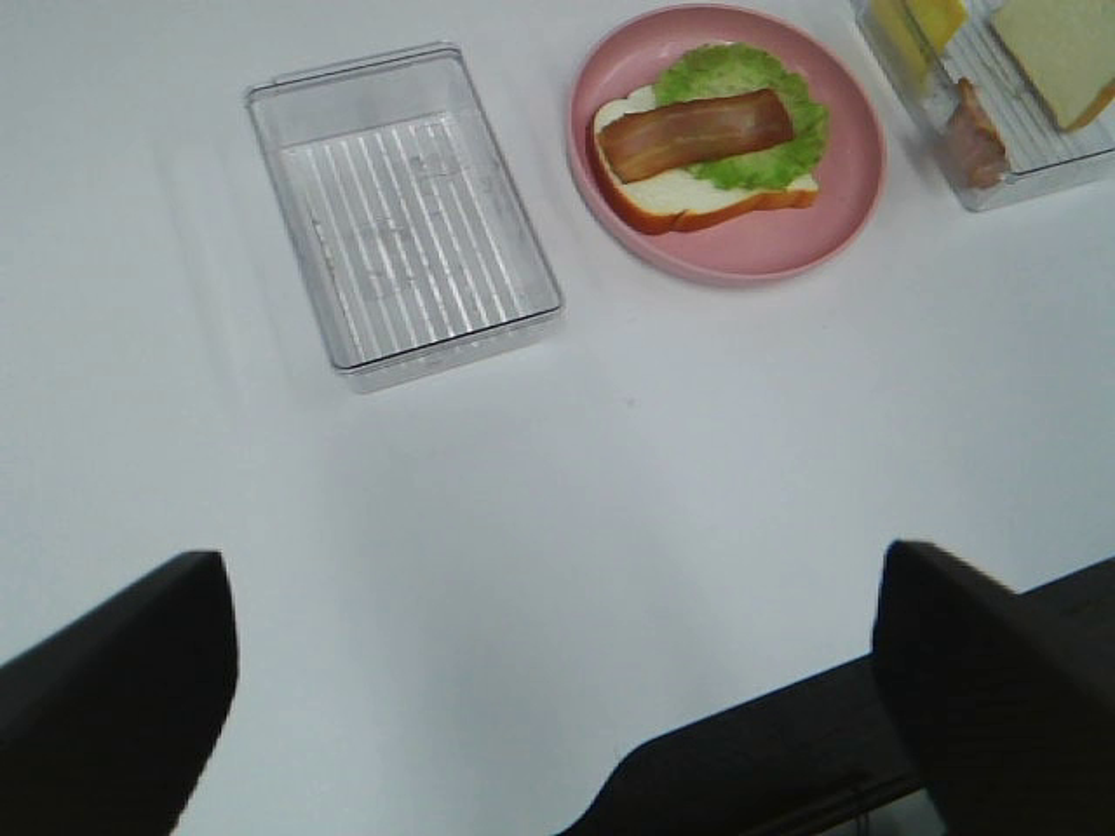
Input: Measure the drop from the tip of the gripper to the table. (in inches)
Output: 13.8
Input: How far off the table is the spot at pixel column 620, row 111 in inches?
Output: 1.1
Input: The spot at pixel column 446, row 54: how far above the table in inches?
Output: 2.0
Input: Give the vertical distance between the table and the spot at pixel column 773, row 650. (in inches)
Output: 0.0
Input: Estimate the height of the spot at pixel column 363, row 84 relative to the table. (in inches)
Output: 1.5
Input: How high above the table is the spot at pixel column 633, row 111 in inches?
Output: 1.2
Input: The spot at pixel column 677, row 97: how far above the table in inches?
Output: 1.3
